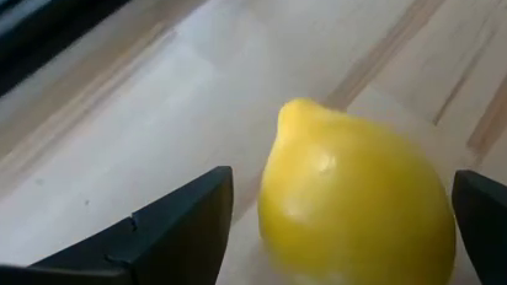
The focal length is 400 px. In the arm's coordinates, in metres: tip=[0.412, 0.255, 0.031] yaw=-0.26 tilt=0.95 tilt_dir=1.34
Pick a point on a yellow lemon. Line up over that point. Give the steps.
Yellow lemon: pixel (358, 226)
Going straight down, the gripper lands at: (347, 194)
Gap right in the picture: about 0.001 m
Gap up in the picture: about -0.017 m
Picture right, in the arm's axes = (cos(yaw), sin(yaw)) = (cos(-0.26), sin(-0.26)) = (0.966, -0.257)
Picture up, in the arm's axes = (-sin(yaw), cos(yaw)) = (0.257, 0.966)
Move = gap right * picture right + gap up * picture up = 0.001 * (0.966, -0.257) + (-0.017) * (0.257, 0.966) = (-0.003, -0.017) m
New position = tip + move = (0.412, 0.255) + (-0.003, -0.017) = (0.409, 0.238) m
Length of the move = sqrt((-0.003)^2 + (-0.017)^2) = 0.017 m
Lined up before moving (within 0.02 m)? 0.017 < 0.02, so yes
